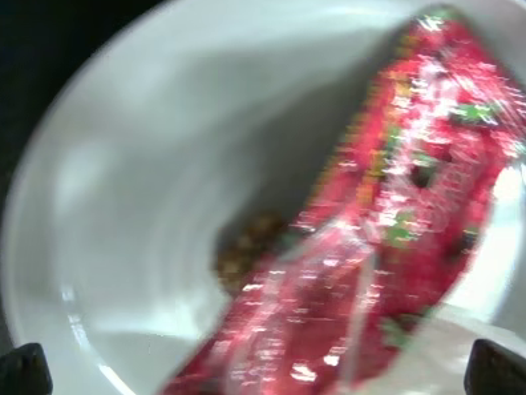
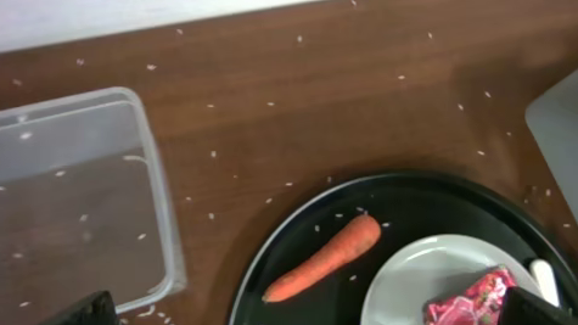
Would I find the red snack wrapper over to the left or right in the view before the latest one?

right

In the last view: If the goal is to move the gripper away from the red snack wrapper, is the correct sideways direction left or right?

left

